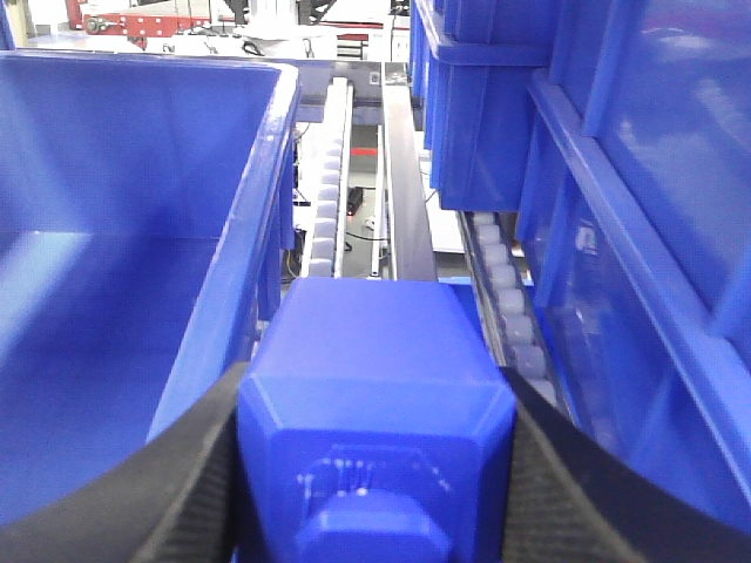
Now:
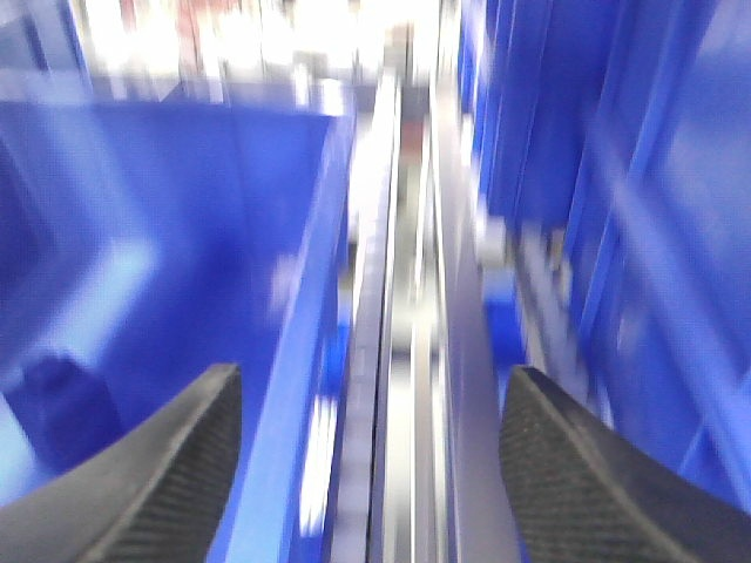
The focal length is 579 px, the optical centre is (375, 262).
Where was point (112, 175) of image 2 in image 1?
[32, 146]
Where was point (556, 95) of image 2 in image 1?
[506, 68]
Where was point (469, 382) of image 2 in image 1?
hidden
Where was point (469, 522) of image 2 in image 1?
hidden
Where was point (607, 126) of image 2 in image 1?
[557, 93]
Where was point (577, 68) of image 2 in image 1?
[527, 40]
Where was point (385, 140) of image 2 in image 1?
[335, 128]
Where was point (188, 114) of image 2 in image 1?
[116, 77]
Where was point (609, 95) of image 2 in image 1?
[559, 63]
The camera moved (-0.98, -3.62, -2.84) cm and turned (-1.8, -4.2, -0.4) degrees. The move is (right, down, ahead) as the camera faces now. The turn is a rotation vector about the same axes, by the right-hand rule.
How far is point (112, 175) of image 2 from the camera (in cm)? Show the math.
Same point in image 1: (32, 146)
Lens distortion: small
Without the rotation = (32, 146) rotated by (1.8, 4.2, 0.4) degrees = (86, 130)
Parallax in y = 130 − 175 = -45 px
Pixels from centre = 130 − 262 = -132 px
Depth = (focal length × move down − pixels from centre × move ahead) ÷ parallax = (579 × (-3.62) − (-132) × (-2.84)) ÷ (-45) = (-2095.98 − 374.88) ÷ (-45) = -2470.86 ÷ (-45) = 54.9 cm
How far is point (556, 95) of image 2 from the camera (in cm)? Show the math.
Same point in image 1: (506, 68)
Lens distortion: small
Without the rotation = (506, 68) rotated by (1.8, 4.2, 0.4) degrees = (555, 45)
Parallax in y = 45 − 95 = -50 px
Pixels from centre = 45 − 262 = -217 px
Depth = (focal length × move down − pixels from centre × move ahead) ÷ parallax = (579 × (-3.62) − (-217) × (-2.84)) ÷ (-50) = (-2095.98 − 616.28) ÷ (-50) = -2712.26 ÷ (-50) = 54.2 cm
